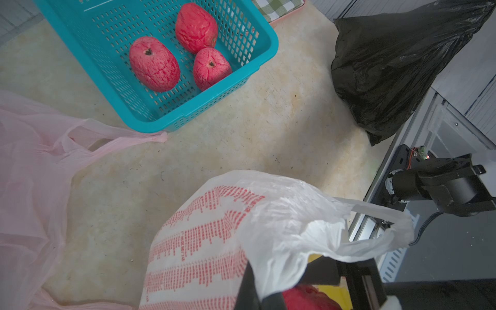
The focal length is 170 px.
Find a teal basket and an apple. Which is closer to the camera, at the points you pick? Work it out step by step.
Teal basket: pixel (99, 27), depth ≈ 32.1 cm
Apple: pixel (152, 60), depth ≈ 26.9 cm
Compare the depths: 26.9 < 32.1
Closer: apple
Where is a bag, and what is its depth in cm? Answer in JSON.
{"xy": [393, 49], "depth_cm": 30.8}
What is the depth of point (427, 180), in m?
0.300
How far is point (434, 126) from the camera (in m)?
0.452
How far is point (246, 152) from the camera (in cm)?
34.5
